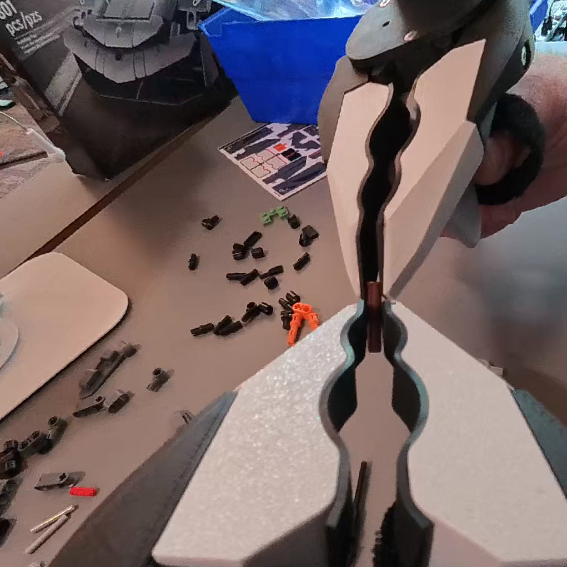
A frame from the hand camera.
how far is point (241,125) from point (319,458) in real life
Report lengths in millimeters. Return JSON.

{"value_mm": 550}

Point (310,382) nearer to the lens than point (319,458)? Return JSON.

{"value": false}

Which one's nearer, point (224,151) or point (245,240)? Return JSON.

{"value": "point (245,240)"}

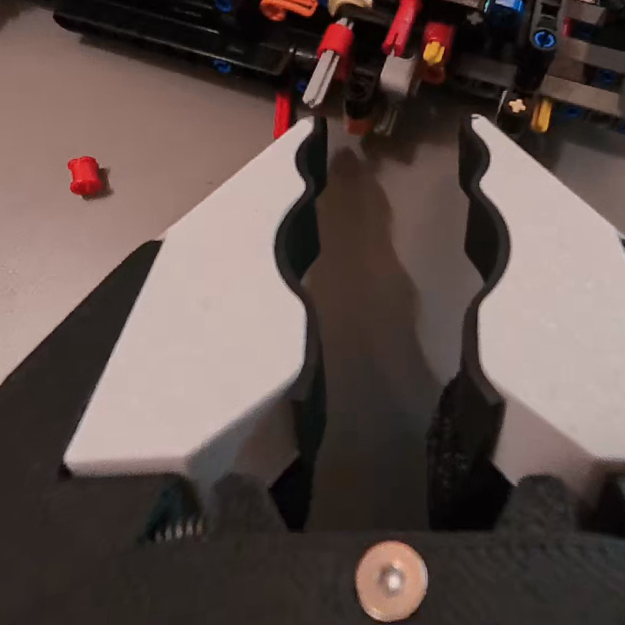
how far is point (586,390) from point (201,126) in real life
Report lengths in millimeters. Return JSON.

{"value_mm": 129}

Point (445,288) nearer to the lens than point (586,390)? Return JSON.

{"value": false}

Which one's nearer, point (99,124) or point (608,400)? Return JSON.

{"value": "point (608,400)"}

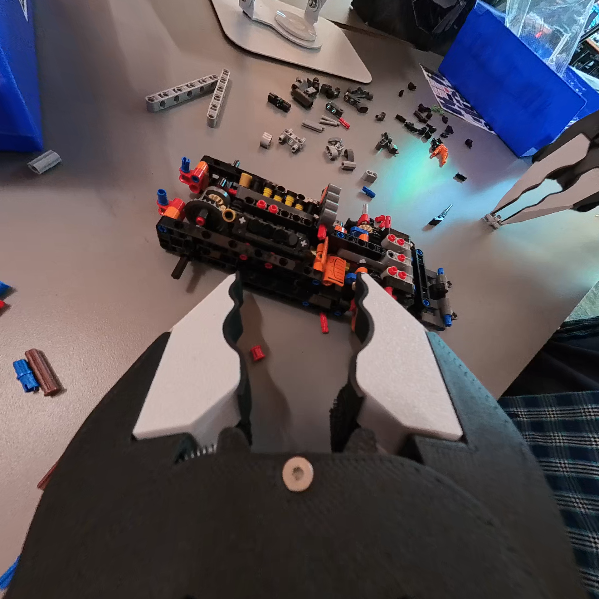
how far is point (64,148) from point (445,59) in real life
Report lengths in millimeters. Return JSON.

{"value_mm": 709}

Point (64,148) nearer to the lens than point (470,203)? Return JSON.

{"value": true}

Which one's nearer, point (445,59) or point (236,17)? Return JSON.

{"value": "point (236,17)"}

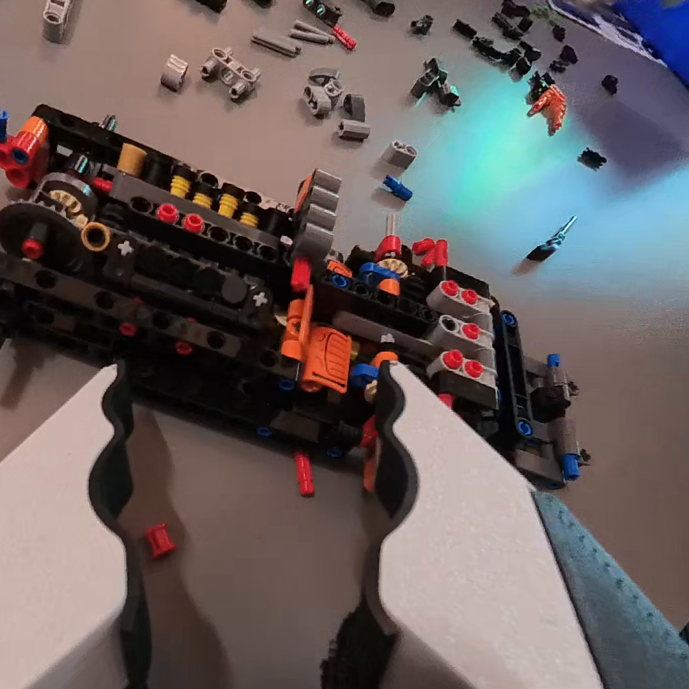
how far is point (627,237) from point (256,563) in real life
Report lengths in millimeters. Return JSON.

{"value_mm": 329}

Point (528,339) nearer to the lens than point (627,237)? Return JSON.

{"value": true}

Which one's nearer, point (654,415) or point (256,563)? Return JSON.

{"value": "point (256,563)"}

